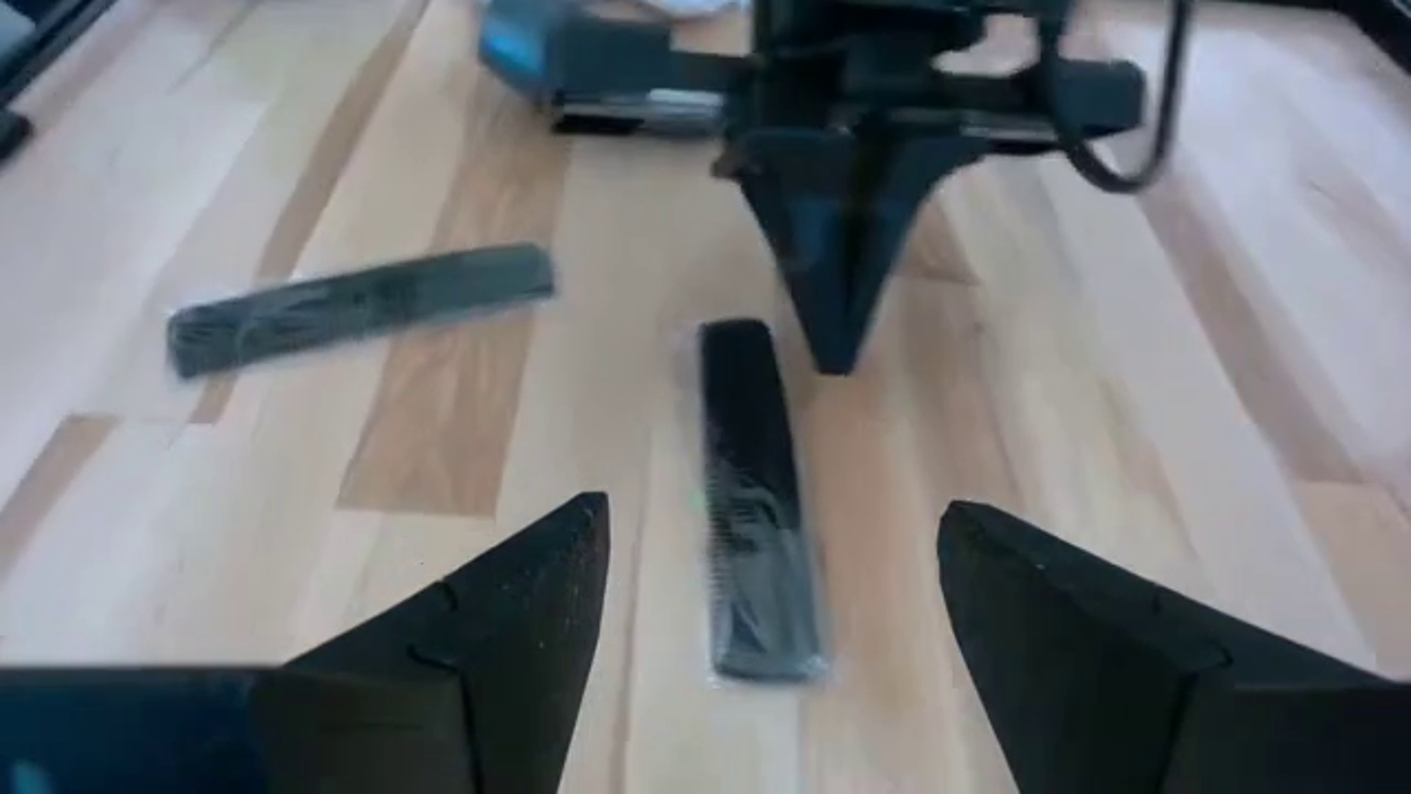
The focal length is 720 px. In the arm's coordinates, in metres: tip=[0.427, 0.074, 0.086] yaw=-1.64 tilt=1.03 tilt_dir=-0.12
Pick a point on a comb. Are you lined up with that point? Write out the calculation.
Comb: pixel (759, 497)
Where the gripper would land if lowered vertically: (714, 702)
Error right in the image ≈ 0.014 m
Error up in the image ≈ 0.060 m
Image right, in the arm's axes = (cos(yaw), sin(yaw)) = (cos(-1.64), sin(-1.64)) = (-0.069, -0.998)
Image up, in the arm's axes = (-sin(yaw), cos(yaw)) = (0.998, -0.069)
Move = error right * image right + error up * image up = 0.014 * (-0.069, -0.998) + 0.060 * (0.998, -0.069) = (0.059, -0.018) m
Target = tip + move = (0.427, 0.074) + (0.059, -0.018) = (0.486, 0.056) m
Distance to move = sqrt(0.059^2 + (-0.018)^2) = 0.062 m
Lined up (within 0.02 m)? 0.062 >= 0.02, so no
